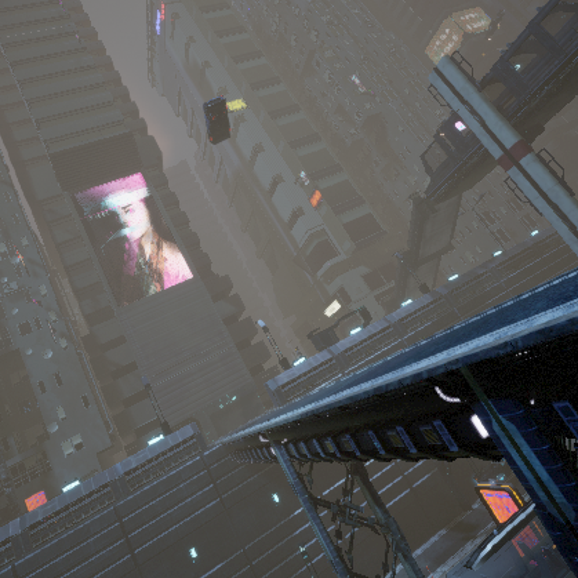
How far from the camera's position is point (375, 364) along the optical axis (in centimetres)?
1598

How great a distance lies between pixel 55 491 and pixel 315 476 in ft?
74.8

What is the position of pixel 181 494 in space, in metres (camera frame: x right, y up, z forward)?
(-7.02, -13.01, 29.10)

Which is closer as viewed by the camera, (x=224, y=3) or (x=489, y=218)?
(x=489, y=218)

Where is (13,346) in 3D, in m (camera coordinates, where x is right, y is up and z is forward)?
(-26.30, -5.43, 40.32)

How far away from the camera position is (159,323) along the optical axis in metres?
43.4

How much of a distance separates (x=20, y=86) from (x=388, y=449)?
55.4 m

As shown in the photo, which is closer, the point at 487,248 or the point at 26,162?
the point at 26,162

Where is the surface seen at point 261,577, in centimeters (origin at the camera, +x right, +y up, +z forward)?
(-188, -1761, 2902)

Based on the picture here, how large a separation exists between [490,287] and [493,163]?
1127cm

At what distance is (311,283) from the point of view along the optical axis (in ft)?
222

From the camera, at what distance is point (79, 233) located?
155ft

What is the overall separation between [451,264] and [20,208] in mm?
61692

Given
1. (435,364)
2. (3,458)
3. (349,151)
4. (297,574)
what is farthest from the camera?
(349,151)

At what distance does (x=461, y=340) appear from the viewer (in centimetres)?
823

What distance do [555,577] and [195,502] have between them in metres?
20.0

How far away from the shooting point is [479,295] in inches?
1613

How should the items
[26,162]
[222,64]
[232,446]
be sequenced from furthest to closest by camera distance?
1. [222,64]
2. [26,162]
3. [232,446]

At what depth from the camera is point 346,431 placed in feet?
42.5

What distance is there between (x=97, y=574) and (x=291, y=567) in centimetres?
1175

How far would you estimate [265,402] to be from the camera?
46648 mm

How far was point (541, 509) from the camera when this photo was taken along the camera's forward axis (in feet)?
23.0
